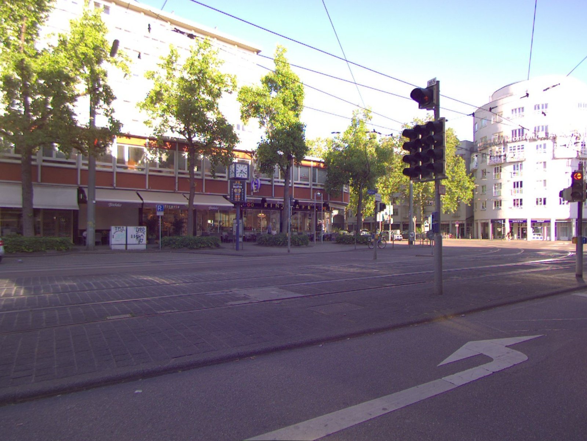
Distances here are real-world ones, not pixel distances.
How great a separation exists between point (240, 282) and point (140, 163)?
70.6ft

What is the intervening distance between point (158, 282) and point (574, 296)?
9.12 m

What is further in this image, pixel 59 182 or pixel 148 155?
pixel 148 155

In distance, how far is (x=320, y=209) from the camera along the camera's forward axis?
109 feet

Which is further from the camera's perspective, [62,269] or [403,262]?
[403,262]

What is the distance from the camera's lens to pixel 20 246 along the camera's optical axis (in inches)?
695

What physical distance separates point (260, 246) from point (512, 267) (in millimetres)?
15436

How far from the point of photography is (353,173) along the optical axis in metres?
34.0

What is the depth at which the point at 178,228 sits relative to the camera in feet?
96.0

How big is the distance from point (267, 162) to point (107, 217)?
12.9 metres

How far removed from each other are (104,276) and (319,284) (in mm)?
5604

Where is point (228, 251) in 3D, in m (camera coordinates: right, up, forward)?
(-3.80, -1.75, 20.70)

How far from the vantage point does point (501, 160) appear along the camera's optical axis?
62504 mm

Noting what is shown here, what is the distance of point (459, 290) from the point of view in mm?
7831

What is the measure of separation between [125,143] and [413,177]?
944 inches

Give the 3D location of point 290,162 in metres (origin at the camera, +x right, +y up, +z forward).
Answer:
(-0.32, 5.33, 34.72)

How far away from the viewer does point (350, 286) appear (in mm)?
8323

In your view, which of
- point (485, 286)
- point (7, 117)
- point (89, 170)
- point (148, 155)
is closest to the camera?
point (485, 286)

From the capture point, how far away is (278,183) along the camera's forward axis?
111 ft

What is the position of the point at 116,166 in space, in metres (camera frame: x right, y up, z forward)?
(-12.81, 3.78, 25.68)

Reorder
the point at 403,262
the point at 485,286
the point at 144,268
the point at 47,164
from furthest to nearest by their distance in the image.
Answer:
1. the point at 47,164
2. the point at 403,262
3. the point at 144,268
4. the point at 485,286

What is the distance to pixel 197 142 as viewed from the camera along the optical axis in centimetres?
2582

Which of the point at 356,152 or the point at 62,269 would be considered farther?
the point at 356,152
